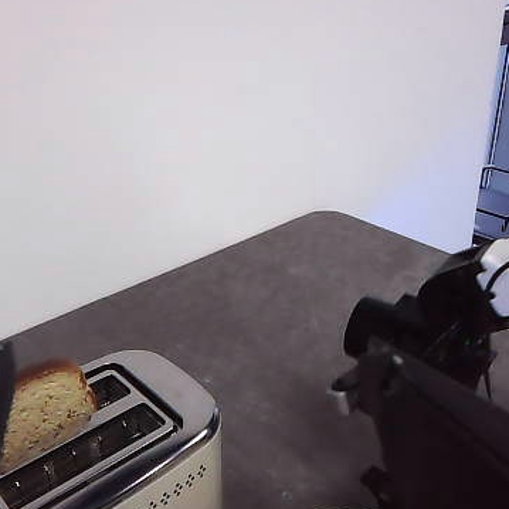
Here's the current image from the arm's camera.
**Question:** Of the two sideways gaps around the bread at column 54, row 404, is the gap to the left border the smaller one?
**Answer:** yes

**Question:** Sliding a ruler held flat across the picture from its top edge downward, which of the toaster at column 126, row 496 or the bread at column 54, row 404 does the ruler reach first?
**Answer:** the bread

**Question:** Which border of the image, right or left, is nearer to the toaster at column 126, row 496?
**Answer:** left

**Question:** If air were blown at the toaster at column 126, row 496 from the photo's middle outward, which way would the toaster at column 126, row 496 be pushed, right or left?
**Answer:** left

